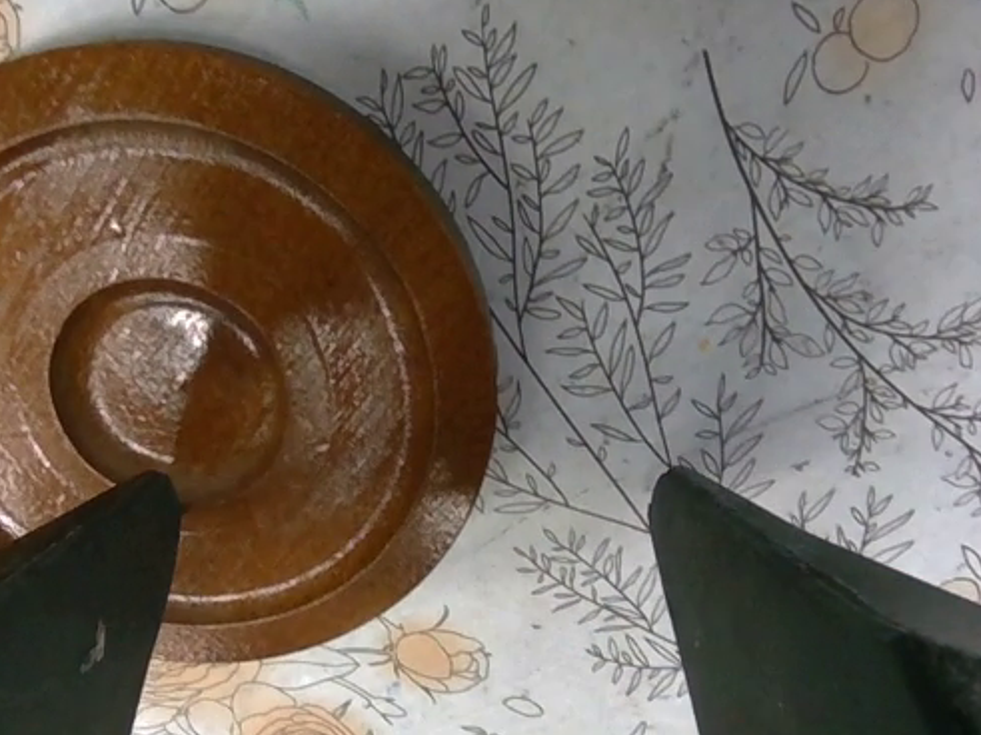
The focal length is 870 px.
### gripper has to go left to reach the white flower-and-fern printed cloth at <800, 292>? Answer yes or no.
No.

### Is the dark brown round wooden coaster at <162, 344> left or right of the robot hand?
Left.

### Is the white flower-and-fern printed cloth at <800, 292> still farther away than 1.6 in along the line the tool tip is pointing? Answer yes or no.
No.

